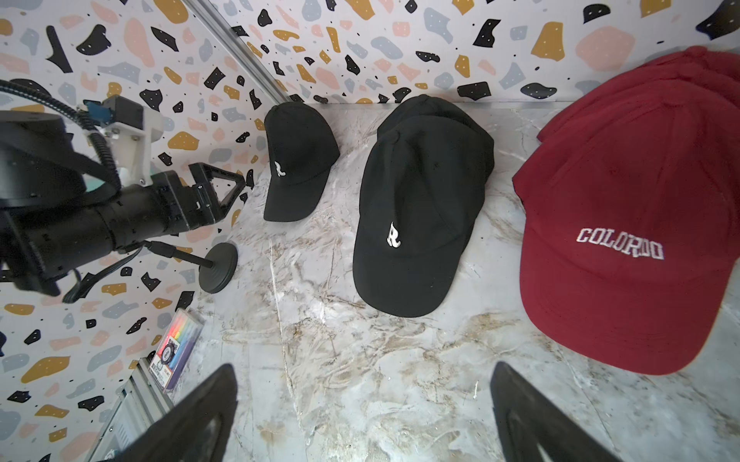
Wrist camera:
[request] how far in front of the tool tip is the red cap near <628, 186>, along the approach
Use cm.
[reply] 16.8 cm.
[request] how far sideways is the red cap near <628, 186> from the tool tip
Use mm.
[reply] Right by 241 mm.
